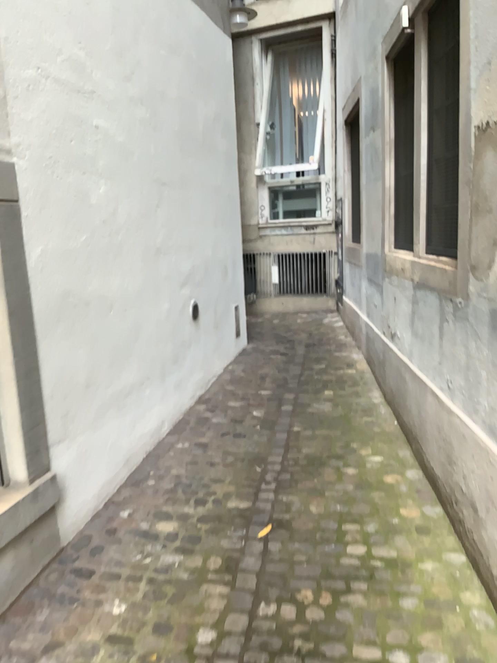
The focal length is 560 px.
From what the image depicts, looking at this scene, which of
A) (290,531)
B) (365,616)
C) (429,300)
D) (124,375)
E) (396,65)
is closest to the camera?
(365,616)

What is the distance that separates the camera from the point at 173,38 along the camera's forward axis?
12.8ft

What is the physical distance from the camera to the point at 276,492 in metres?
2.92

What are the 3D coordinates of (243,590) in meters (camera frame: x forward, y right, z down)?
(2.22, -0.02, 1.06)

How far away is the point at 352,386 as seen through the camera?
14.3ft

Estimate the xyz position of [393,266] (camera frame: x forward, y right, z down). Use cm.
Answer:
(350, 92, -36)

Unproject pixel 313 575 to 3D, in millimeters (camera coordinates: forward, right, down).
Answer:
(2281, 269, 1023)

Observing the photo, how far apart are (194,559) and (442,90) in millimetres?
2501

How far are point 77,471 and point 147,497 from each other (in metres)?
0.42

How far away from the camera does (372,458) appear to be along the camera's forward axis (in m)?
3.20

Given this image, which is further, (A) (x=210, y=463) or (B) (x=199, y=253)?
(B) (x=199, y=253)

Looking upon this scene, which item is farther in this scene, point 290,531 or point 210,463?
point 210,463

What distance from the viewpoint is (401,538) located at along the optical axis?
2.48m

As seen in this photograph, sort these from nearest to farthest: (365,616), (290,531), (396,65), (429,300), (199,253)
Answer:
(365,616)
(290,531)
(429,300)
(396,65)
(199,253)

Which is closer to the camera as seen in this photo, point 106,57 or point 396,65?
point 106,57

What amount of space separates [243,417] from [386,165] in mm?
2017

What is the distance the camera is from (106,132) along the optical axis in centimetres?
295

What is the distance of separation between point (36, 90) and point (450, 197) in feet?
6.32

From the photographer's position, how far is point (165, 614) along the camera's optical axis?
83.4 inches

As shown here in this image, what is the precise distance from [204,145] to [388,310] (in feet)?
6.65

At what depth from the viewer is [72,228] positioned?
8.67 feet

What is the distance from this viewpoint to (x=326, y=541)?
249 centimetres

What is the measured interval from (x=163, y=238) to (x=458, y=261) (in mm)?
1994
